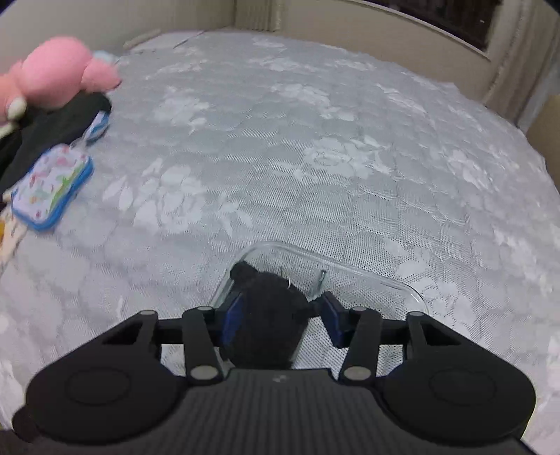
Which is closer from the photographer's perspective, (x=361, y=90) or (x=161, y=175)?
(x=161, y=175)

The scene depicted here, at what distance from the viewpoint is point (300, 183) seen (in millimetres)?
363

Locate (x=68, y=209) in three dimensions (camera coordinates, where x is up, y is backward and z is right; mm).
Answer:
(42, -299, -322)

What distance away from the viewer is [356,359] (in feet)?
0.209

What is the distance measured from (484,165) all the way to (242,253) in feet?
2.008

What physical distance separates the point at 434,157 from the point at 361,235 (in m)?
0.302

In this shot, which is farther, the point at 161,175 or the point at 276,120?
the point at 276,120

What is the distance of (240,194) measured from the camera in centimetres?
33.9

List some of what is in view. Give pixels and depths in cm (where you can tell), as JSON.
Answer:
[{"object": "bed", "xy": [298, 140], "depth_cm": 42.2}, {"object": "patterned pouch", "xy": [53, 189]}]

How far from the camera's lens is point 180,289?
0.258m

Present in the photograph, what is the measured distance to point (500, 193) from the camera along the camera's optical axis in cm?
42.7

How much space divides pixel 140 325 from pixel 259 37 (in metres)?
1.147

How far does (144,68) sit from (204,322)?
867 millimetres

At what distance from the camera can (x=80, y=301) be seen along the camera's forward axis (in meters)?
0.231

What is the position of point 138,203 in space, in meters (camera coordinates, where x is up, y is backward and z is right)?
(0.046, -0.316, -0.193)

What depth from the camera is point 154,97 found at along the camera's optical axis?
49.0 cm

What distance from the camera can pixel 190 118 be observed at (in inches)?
17.26

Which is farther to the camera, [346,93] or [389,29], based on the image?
[389,29]
